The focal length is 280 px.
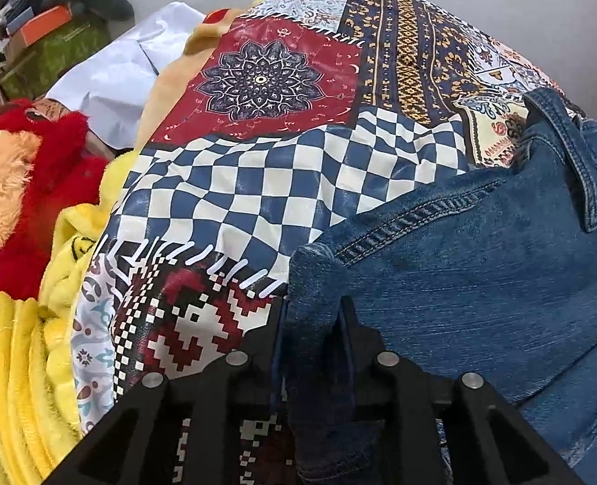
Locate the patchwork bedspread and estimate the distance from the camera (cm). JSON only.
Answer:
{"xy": [294, 179], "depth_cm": 14.0}

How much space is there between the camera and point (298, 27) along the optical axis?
0.25m

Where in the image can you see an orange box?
(47,27)

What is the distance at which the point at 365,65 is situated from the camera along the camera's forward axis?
0.834 feet

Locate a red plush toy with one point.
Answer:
[8,197]

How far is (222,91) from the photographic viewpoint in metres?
0.22

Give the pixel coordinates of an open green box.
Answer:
(53,52)

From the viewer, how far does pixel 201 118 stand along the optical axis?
0.20 meters

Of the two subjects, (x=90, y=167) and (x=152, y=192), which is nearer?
(x=152, y=192)

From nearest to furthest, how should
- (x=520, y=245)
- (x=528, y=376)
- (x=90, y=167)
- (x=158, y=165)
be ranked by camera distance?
(x=528, y=376) → (x=520, y=245) → (x=158, y=165) → (x=90, y=167)

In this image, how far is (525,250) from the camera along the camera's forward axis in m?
0.11

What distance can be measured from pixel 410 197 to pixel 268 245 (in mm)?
78

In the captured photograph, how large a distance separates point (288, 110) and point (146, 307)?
0.640ft

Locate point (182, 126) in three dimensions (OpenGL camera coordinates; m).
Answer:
(-0.094, 0.093, -0.198)

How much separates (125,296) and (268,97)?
20.0 cm

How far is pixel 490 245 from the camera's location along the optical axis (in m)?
0.12

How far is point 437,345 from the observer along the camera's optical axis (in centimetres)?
10.2

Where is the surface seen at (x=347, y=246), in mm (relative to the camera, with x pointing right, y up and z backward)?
(23, -2, -132)

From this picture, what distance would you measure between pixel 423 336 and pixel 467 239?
0.06 m

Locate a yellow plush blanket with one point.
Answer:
(17, 388)

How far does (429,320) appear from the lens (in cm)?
10.7

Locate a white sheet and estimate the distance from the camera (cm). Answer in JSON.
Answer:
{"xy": [131, 66], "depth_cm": 37.2}

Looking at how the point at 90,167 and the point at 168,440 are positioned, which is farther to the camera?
the point at 90,167
